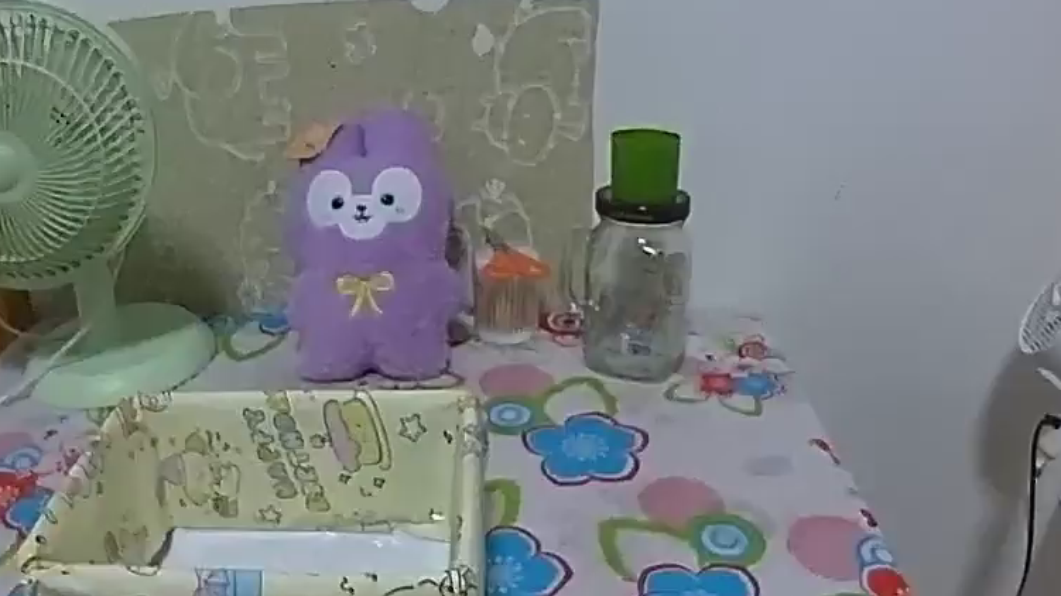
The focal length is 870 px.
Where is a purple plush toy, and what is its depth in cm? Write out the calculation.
Position in the image: (376, 297)
Edges: (288, 245), (444, 245)
Size in pixels = 444 - 288 = 156 px
Physical size ≈ 12.4 cm
Distance from the camera = focal length · physical size / size in pixels = 870 · 12.4 / 156 = 69.2 cm
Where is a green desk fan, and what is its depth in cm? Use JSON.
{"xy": [14, 117], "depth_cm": 50.6}
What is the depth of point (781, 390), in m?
0.656
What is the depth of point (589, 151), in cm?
73.5
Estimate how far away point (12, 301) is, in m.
0.781
